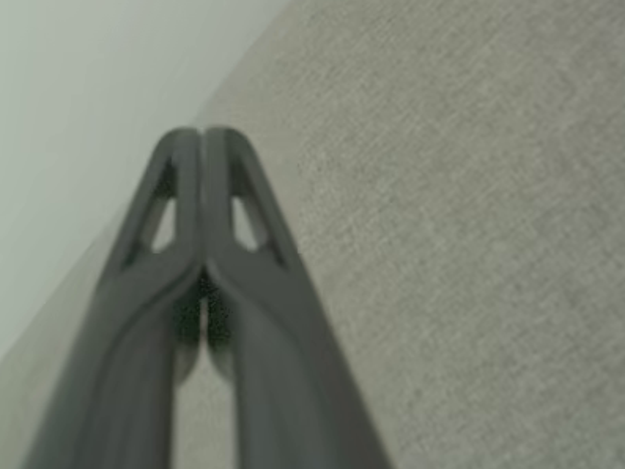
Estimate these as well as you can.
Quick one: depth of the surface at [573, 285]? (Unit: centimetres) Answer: Around 20.5 centimetres.
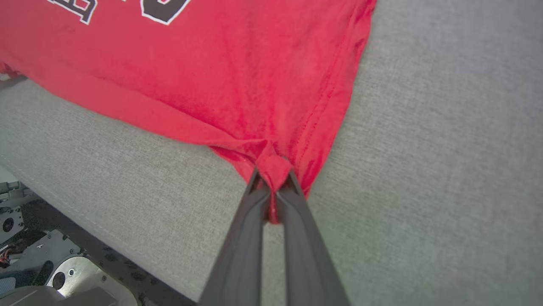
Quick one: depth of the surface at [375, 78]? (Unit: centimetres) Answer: Around 14.1 centimetres.
